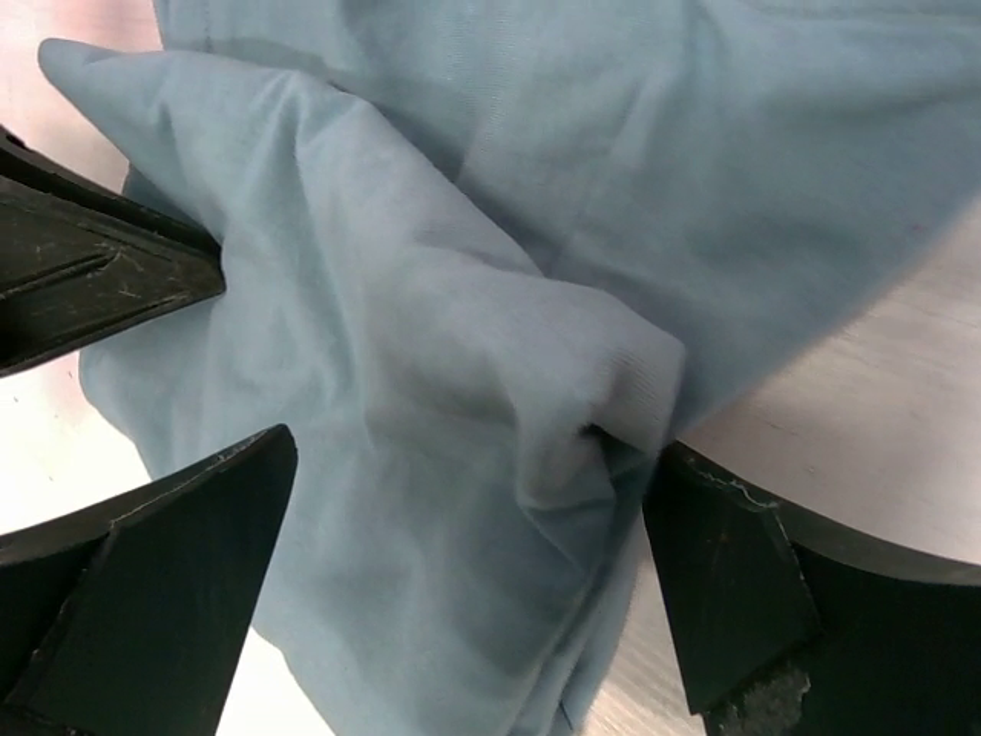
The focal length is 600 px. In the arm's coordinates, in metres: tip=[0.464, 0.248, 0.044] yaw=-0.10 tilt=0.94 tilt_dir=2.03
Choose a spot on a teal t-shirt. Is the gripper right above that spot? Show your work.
Teal t-shirt: pixel (431, 353)
Where the gripper would land: (465, 443)
Offset right in the picture ≈ 0.010 m, ignoring height (the point only appears left of the landing spot because of the viewpoint)
Offset up in the picture ≈ 0.024 m
Picture right, in the arm's axes = (cos(yaw), sin(yaw)) = (cos(-0.10), sin(-0.10)) = (0.995, -0.100)
Picture up, in the arm's axes = (-sin(yaw), cos(yaw)) = (0.100, 0.995)
Move = offset right * picture right + offset up * picture up = 0.010 * (0.995, -0.100) + 0.024 * (0.100, 0.995) = (0.012, 0.023) m
Goal = tip + move = (0.464, 0.248) + (0.012, 0.023) = (0.476, 0.271) m
Distance to move = sqrt(0.012^2 + 0.023^2) = 0.026 m
Lined up (within 0.02 m)? 0.026 >= 0.02, so no
